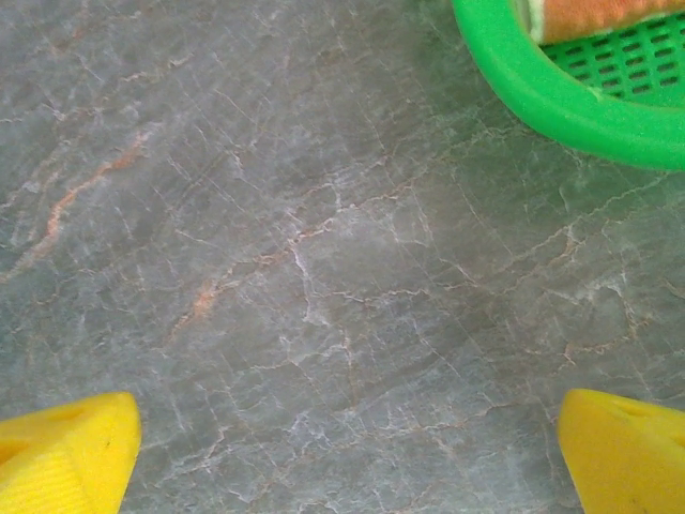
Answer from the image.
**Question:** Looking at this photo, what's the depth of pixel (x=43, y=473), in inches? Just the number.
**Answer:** 2.6

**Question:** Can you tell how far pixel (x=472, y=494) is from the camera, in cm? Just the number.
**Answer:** 20.7

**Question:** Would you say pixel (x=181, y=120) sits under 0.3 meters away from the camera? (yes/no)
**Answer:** yes

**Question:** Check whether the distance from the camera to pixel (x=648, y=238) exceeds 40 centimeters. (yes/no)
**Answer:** no

